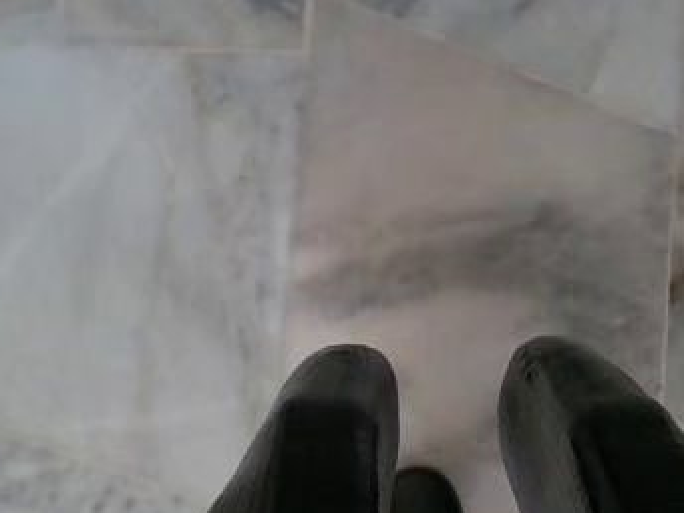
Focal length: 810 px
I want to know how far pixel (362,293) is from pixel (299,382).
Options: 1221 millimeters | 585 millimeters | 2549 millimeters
585 millimeters
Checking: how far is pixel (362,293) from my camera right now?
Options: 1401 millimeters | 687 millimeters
687 millimeters
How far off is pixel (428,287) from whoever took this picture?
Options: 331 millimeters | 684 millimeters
684 millimeters
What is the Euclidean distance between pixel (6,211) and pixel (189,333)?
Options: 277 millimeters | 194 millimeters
194 millimeters
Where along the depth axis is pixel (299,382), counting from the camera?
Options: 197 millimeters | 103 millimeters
103 millimeters
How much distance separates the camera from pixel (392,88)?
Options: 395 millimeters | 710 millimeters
710 millimeters
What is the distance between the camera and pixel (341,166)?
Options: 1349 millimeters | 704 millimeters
704 millimeters
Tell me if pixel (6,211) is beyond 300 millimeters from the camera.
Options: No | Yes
Yes
